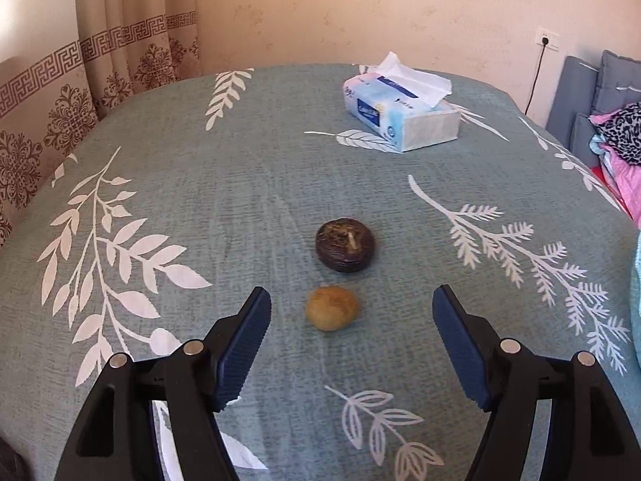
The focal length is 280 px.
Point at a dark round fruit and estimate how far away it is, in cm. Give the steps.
Position in the image: (345, 243)
Edge pixels: (315, 245), (374, 245)
Apparent size = 374 - 315 = 59 px
True size ~ 3.8 cm
Depth = focal length * true size / apparent size = 280 * 3.8 / 59 = 18.0 cm
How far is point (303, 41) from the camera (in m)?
0.877
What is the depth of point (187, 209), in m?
0.213
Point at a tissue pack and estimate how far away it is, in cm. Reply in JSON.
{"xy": [381, 102], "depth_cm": 28.9}
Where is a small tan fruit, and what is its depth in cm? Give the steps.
Position in the image: (332, 307)
Edge pixels: (314, 290), (348, 323)
Apparent size = sqrt((348 - 314)**2 + (323 - 290)**2) = 47 px
True size ~ 2.6 cm
Depth = focal length * true size / apparent size = 280 * 2.6 / 47 = 15.5 cm
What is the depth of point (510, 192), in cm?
26.1
